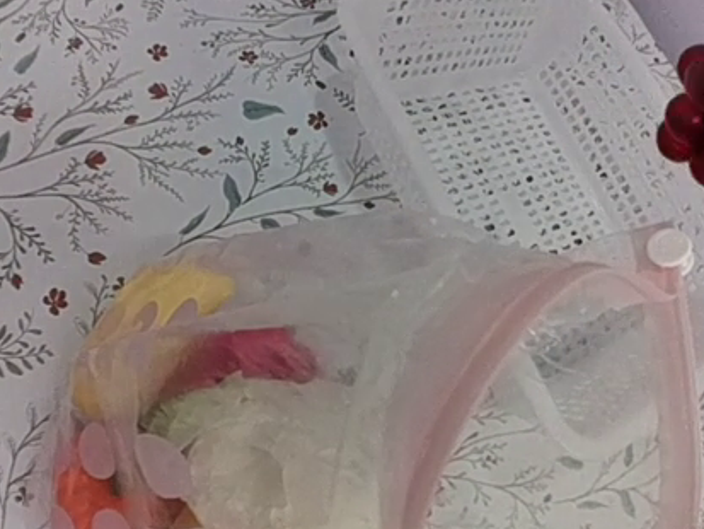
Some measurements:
Between the spot at pixel [554, 202] and the spot at pixel [43, 43], which is nearer the lens?
Answer: spot at pixel [43, 43]
please estimate depth for the spot at pixel [691, 142]
Measure in inches.
Answer: 7.5
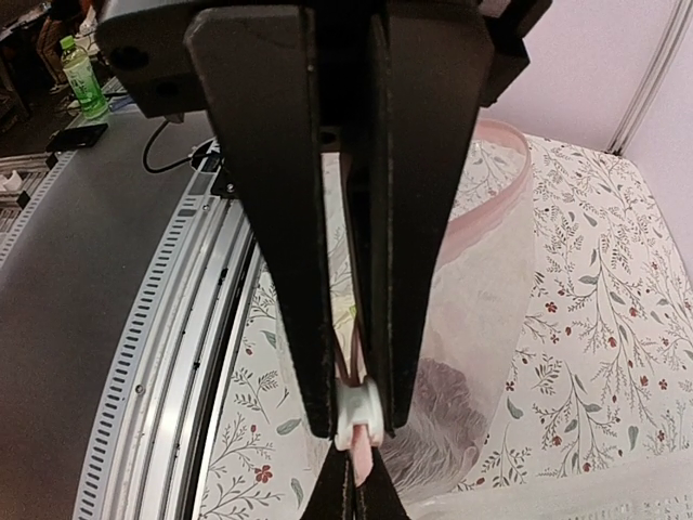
Between the spot at pixel [545, 294] and the spot at pixel [624, 151], which is nearer the lens?
Answer: spot at pixel [545, 294]
please estimate depth for the spot at pixel [313, 385]
Measure in inches.
Answer: 2.5
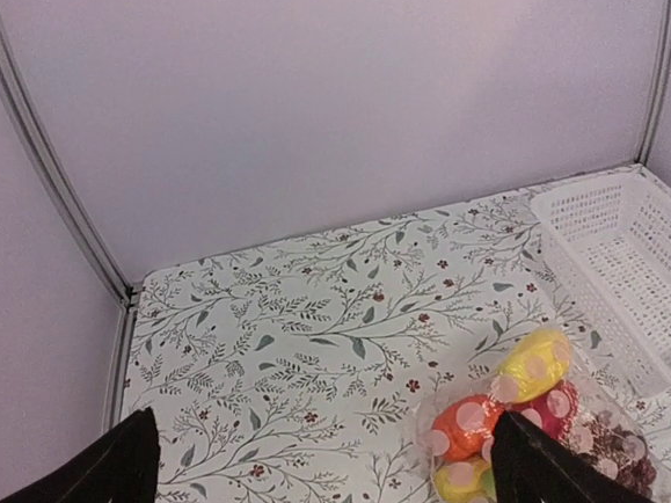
Between the spot at pixel [396, 380] and the spot at pixel [494, 234], which is nearer the lens?
Answer: spot at pixel [396, 380]
please estimate depth for the spot at pixel [519, 121]
Measure in inches.
Answer: 24.9
